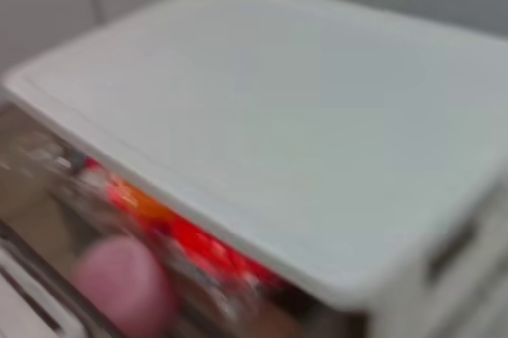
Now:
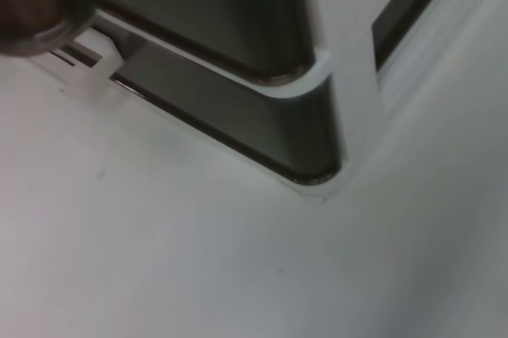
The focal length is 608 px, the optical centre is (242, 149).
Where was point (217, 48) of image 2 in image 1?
out of view
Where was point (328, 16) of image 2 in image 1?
out of view
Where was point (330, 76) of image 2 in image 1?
out of view
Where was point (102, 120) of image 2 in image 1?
out of view
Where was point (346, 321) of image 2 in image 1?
out of view
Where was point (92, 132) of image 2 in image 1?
out of view
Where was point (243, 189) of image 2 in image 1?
out of view
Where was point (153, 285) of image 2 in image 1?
out of view
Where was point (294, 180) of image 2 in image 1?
out of view
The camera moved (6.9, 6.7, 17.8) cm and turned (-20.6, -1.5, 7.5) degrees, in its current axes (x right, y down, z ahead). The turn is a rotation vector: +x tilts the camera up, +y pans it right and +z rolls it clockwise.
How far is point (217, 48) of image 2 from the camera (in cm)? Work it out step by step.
In image 1: out of view, so can't triangulate
Depth ≈ 23.5 cm
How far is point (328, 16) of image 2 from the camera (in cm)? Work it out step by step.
In image 1: out of view, so can't triangulate
Depth ≈ 21.2 cm
